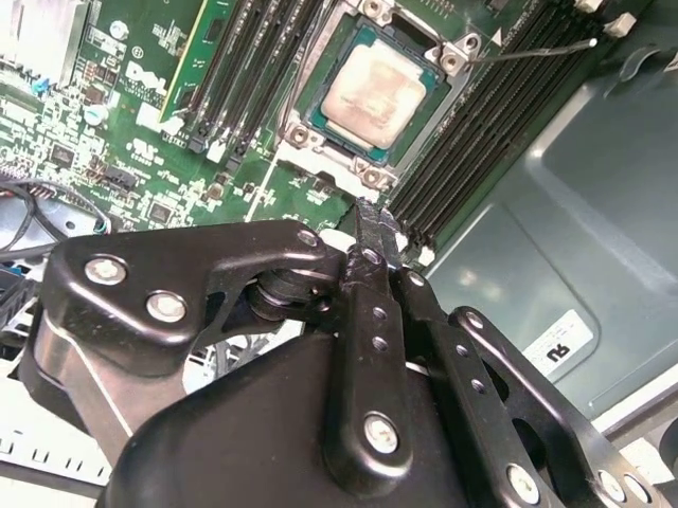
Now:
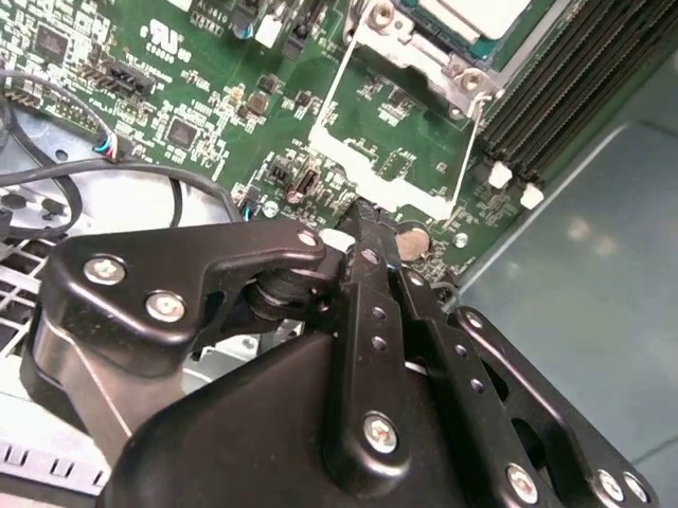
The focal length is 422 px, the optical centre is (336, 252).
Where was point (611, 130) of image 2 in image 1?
[485, 206]
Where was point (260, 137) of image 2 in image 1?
[218, 214]
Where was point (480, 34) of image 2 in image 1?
[373, 145]
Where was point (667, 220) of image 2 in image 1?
[501, 285]
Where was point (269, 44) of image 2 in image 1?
[217, 160]
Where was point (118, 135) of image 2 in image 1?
[112, 216]
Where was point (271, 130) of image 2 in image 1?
[227, 210]
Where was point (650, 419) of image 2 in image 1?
hidden
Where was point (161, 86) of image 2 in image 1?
[143, 181]
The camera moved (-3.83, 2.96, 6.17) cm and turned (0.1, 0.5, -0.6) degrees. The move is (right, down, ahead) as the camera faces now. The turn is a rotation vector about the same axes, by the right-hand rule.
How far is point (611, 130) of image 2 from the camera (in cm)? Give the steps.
Match in image 1: (485, 206)
Lens distortion: small
With the camera's turn undone = (485, 206) rotated by (-0.1, -0.5, 0.6) degrees = (481, 208)
Disparity in x = 481 - 611 = -130 px
Pixels from centre = 481 - 336 = 145 px
Depth = (focal length * move right - pixels from centre * move ahead) / disparity = (422 * (-3.83) - 145 * 6.17) / (-130) = (-1616.26 - 894.65) / (-130) = -2510.91 / (-130) = 19.3 cm
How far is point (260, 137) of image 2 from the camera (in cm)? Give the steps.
Match in image 1: (218, 214)
Lens distortion: small
With the camera's turn undone = (218, 214) rotated by (-0.1, -0.5, 0.6) degrees = (214, 213)
Disparity in y = 213 - 137 = 76 px
Pixels from centre = 213 - 252 = -39 px
Depth = (focal length * move down - pixels from centre * move ahead) / disparity = (422 * 2.96 - (-39) * 6.17) / 76 = (1249.12 - (-240.63)) / 76 = 1489.75 / 76 = 19.6 cm
